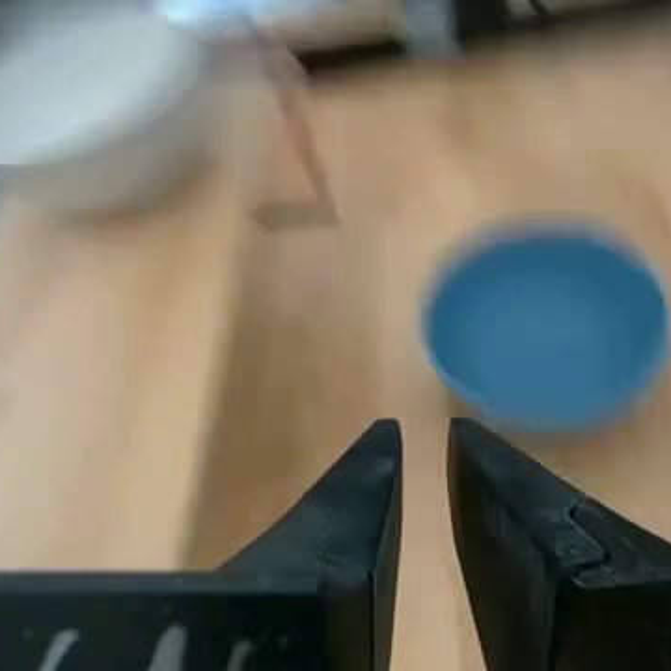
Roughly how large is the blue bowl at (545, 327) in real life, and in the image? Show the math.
True size ~ 14.0 cm
Opposite edges: (424, 329), (668, 329)
Apparent size = 668 - 424 = 244 px
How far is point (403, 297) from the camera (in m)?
0.48
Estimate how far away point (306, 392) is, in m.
0.45
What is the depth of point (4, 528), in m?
0.28
